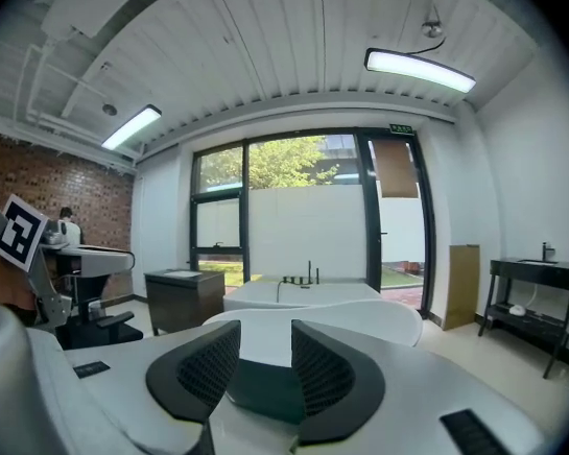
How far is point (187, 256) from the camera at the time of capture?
2.586 m

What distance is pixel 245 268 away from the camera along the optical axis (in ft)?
7.927

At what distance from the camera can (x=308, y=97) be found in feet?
6.738

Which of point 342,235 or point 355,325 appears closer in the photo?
point 355,325

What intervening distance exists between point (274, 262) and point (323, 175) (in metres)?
1.548

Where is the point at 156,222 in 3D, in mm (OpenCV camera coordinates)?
(-2455, -140, 2524)

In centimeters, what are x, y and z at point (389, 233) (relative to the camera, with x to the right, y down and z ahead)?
(158.1, 6.1, 221.3)

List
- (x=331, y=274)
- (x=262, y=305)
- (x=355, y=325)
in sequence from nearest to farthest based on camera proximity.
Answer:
(x=355, y=325) → (x=262, y=305) → (x=331, y=274)

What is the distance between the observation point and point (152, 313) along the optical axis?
1.494m

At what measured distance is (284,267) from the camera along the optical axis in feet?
7.813

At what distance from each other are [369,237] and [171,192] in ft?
11.084

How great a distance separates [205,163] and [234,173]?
73.7 centimetres

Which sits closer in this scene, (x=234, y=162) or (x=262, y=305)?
(x=262, y=305)

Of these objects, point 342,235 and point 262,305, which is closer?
point 262,305

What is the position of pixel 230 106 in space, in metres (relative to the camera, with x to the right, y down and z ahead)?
(-0.814, -1.966, 2.187)

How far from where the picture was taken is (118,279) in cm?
224.8

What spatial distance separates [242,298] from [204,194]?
208.1 cm

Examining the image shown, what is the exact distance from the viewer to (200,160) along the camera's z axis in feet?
9.276

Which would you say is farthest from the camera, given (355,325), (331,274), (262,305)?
(331,274)

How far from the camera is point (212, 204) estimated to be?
2.691 meters

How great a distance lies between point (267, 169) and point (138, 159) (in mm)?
2941

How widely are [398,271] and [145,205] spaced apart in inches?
187.33

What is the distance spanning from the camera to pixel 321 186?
2.444 meters
